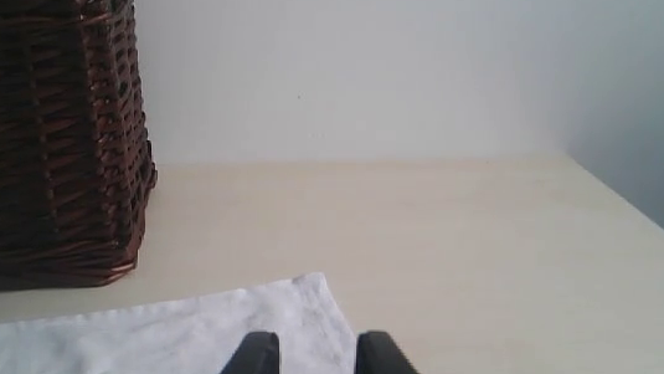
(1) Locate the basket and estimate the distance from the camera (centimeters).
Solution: x=20, y=117, 41.2 cm
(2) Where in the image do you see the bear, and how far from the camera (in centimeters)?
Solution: I don't see the bear anywhere in the frame.
